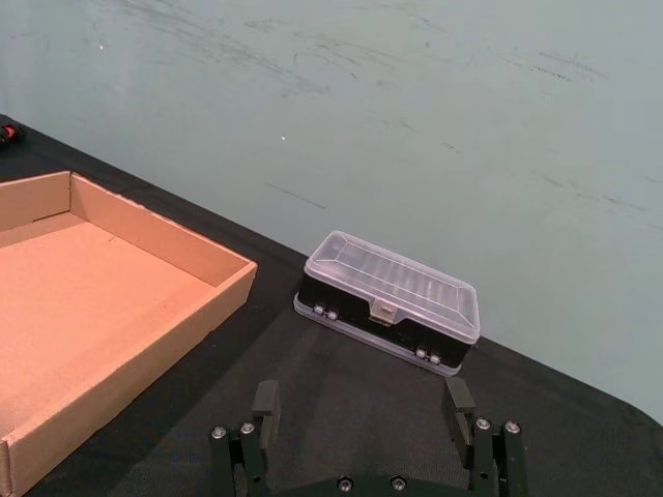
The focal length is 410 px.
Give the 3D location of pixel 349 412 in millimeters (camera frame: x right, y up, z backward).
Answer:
(13, -114, -284)

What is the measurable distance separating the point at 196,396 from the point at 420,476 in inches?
5.91

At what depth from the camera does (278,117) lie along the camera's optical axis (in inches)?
27.36

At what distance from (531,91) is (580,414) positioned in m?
0.417

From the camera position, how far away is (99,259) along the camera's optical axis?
1.111 ft

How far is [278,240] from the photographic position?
2.570ft

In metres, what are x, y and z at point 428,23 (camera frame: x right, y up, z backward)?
(0.138, 0.319, -0.571)

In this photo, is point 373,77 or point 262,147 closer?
point 373,77

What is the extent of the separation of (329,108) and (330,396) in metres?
0.497

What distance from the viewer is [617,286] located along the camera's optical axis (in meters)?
0.606

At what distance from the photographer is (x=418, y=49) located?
58.7 cm

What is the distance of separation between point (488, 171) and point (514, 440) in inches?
21.50

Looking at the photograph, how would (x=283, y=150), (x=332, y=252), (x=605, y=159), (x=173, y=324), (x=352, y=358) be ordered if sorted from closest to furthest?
(x=173, y=324) → (x=352, y=358) → (x=332, y=252) → (x=605, y=159) → (x=283, y=150)

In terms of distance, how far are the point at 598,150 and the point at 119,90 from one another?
2.717 ft

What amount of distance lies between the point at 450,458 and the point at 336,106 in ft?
1.761

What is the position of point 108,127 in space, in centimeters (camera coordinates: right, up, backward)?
(-45.4, 24.8, -82.5)

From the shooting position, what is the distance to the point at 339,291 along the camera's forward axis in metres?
0.348

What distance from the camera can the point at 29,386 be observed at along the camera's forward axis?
22.4cm

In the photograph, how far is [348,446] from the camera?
259 millimetres

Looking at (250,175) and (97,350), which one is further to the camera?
(250,175)

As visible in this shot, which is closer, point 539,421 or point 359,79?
point 539,421

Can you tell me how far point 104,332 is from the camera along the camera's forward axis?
0.895ft

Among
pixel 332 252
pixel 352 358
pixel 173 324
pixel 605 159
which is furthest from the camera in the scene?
pixel 605 159
